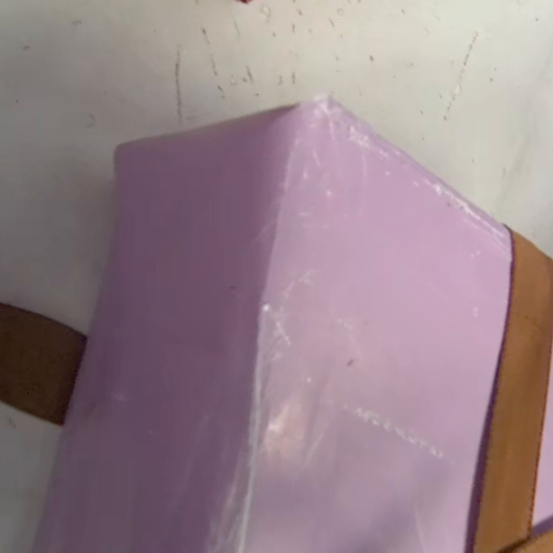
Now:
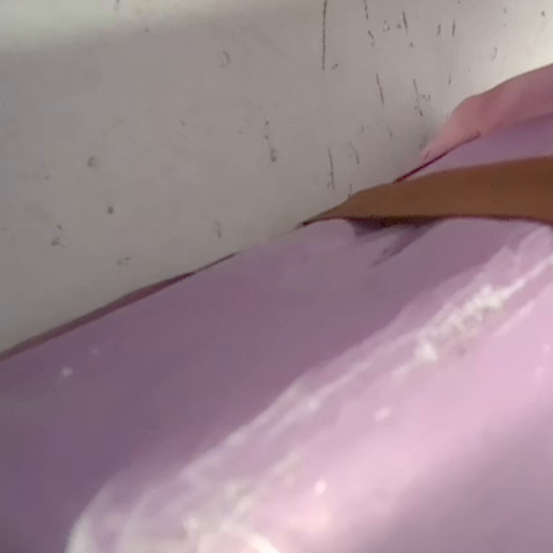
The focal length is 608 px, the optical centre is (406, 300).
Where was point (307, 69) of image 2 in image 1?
[165, 122]
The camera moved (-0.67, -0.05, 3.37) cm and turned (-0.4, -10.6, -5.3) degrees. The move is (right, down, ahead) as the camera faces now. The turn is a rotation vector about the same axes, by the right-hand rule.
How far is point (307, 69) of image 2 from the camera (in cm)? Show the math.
Match in image 1: (165, 122)
Lens distortion: small, but non-square pixels can throw off triangulation
Estimated depth ≈ 14.7 cm
